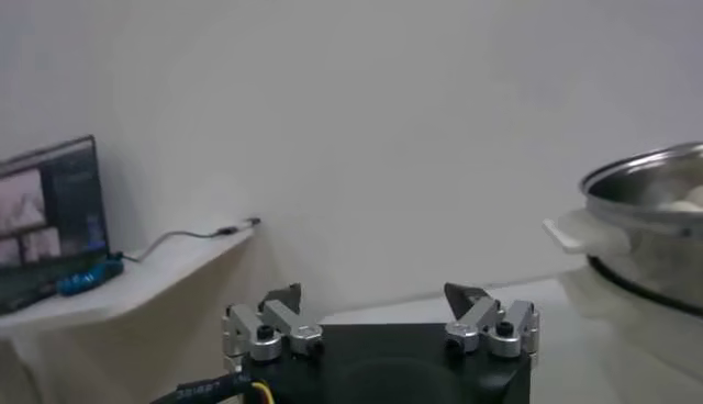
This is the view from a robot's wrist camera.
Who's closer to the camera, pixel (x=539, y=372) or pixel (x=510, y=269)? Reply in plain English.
Pixel (x=539, y=372) is closer.
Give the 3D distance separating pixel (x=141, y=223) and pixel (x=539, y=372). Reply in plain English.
Best guess: 80.6 centimetres.
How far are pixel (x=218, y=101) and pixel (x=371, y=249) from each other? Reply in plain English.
Roughly 42.3 centimetres.
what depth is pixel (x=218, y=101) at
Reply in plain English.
71.6 centimetres, roughly.
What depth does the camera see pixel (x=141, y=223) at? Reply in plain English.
79.8 centimetres.
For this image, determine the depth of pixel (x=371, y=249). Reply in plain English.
Looks like 69.6 centimetres.
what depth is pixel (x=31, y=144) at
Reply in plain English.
Pixel (x=31, y=144) sits about 83.2 centimetres away.
